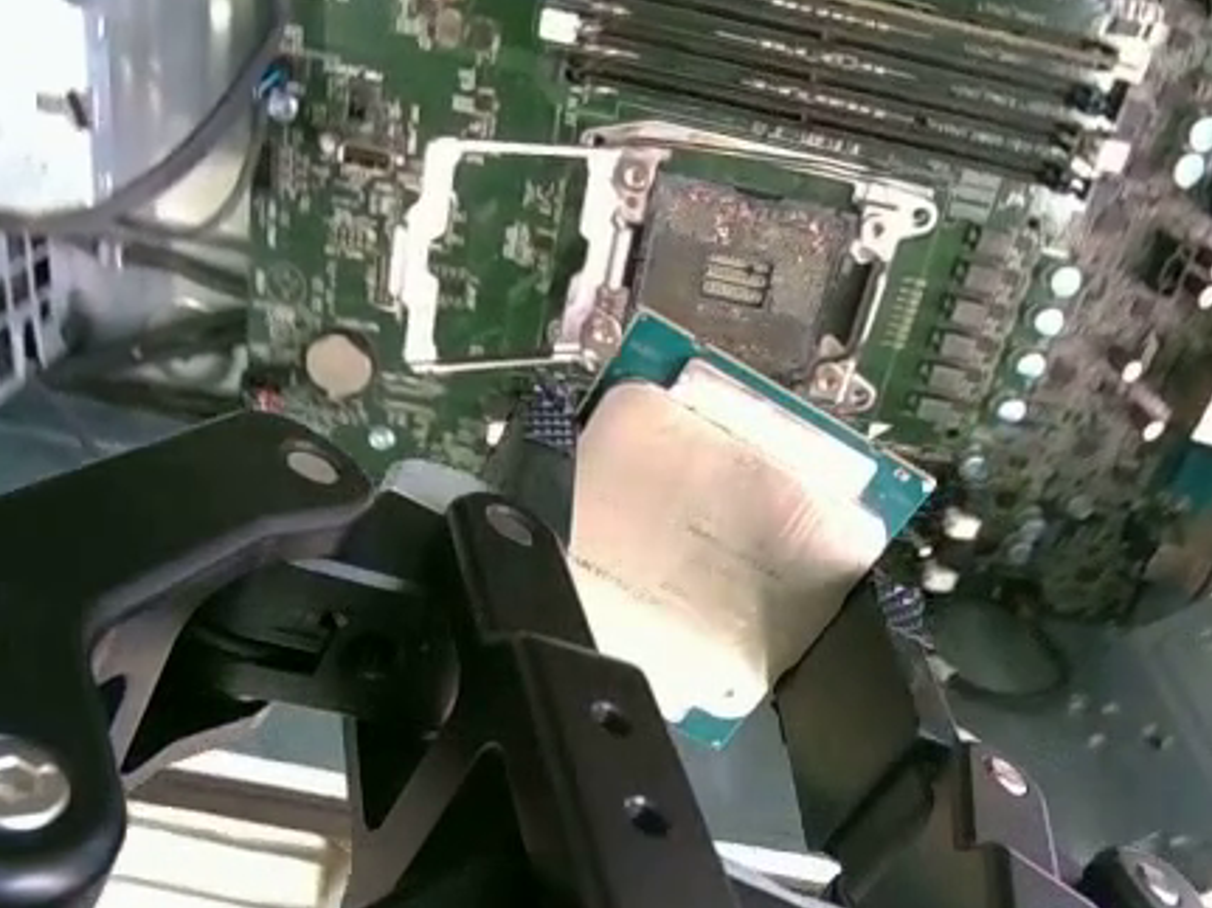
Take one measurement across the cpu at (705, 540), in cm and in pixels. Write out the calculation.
Physical span ≈ 4.1 cm
Opposite edges: (574, 459), (830, 618)
Apparent span = √((830 - 574)² + (618 - 459)²) = 301 px
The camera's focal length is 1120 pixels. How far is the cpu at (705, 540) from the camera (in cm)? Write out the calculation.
Depth = focal length · physical span / apparent span = 1120 · 4.1 / 301 = 15.3 cm
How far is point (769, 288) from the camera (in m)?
0.328
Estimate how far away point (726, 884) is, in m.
0.076
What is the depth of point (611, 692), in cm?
9.0
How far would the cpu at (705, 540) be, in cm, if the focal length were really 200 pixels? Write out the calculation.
Depth = focal length · physical span / apparent span = 200 · 4.1 / 301 = 2.7 cm
